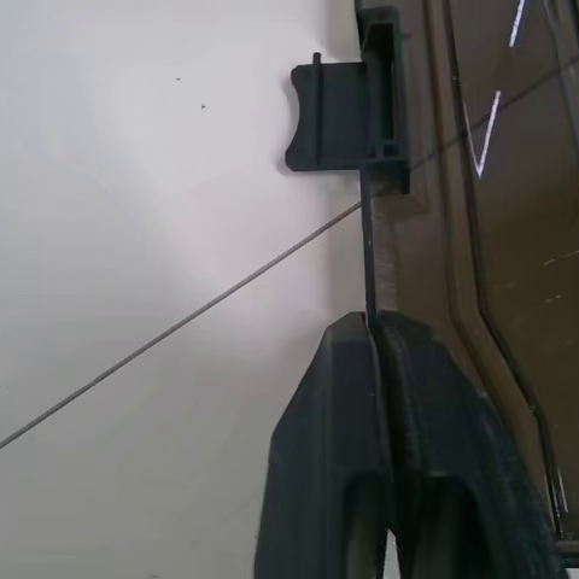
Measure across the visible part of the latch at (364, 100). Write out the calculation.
Physical size ≈ 2.9 cm
Opposite edges: (298, 100), (404, 100)
Size in pixels = 404 − 298 = 106 px
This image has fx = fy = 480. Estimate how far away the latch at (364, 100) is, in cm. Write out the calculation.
Distance from the camera = focal length × physical size / size in pixels = 480 × 2.9 / 106 = 13.1 cm
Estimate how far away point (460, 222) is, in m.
0.115
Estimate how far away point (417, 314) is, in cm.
10.8
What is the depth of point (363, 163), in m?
0.121
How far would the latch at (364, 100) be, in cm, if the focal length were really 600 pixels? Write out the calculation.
Distance from the camera = focal length × physical size / size in pixels = 600 × 2.9 / 106 = 16.4 cm
